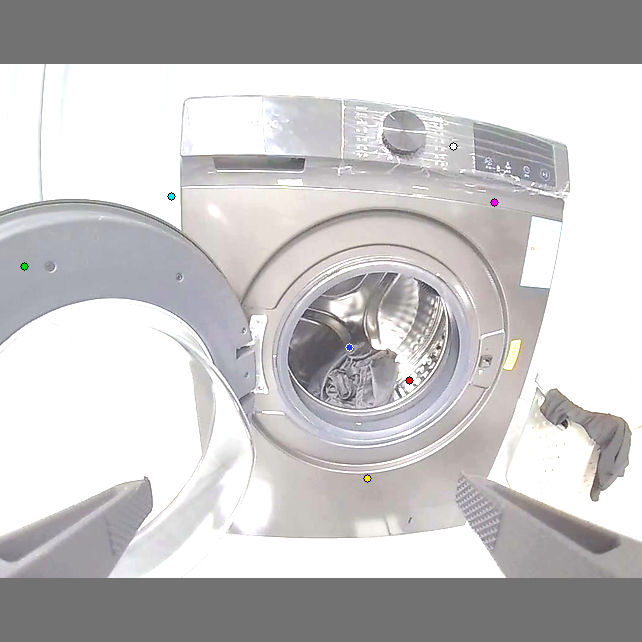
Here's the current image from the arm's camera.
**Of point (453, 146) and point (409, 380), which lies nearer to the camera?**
point (453, 146)

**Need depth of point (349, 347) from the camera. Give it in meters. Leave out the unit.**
0.777

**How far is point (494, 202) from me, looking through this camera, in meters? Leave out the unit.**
0.434

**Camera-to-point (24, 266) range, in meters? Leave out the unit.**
0.181

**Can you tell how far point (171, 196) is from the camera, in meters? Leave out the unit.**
0.872

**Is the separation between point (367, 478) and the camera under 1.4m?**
yes

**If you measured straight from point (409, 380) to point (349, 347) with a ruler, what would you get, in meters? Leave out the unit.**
0.169

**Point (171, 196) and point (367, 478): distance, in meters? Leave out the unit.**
0.911

